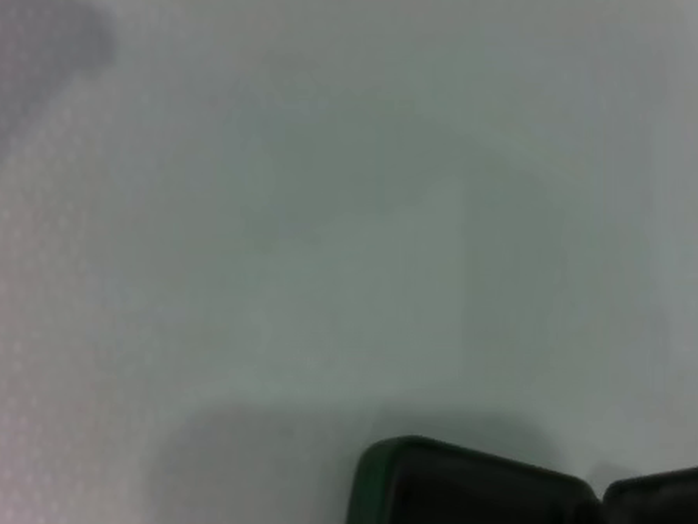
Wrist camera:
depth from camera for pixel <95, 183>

0.231m.

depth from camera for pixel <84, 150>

0.231m.

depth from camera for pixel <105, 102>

0.236m.

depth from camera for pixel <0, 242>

0.218m.

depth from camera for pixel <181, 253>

0.237m.

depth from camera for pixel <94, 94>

0.235m.

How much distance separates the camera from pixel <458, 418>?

0.261m.

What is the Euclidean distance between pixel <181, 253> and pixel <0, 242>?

0.041m.

